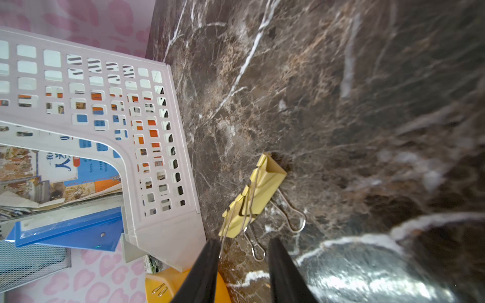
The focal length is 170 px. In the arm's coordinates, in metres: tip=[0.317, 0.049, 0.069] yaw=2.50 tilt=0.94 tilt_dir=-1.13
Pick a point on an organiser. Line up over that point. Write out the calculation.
Organiser: pixel (93, 95)
Going straight down, the gripper lands at: (301, 217)
Gap right in the picture ≈ -0.242 m
Gap up in the picture ≈ 0.112 m
Picture right, in the arm's axes = (cos(yaw), sin(yaw)) = (cos(2.50), sin(2.50)) = (-0.801, 0.598)
Picture up, in the arm's axes = (-sin(yaw), cos(yaw)) = (-0.598, -0.801)
Move = gap right × picture right + gap up × picture up = -0.242 × (-0.801, 0.598) + 0.112 × (-0.598, -0.801) = (0.127, -0.234) m
Goal = tip + move = (0.317, 0.049) + (0.127, -0.234) = (0.444, -0.185) m
Distance to move = √(0.127² + (-0.234)²) = 0.266 m
Lined up to begin with (within 0.02 m)? 0.266 ≥ 0.02, so no
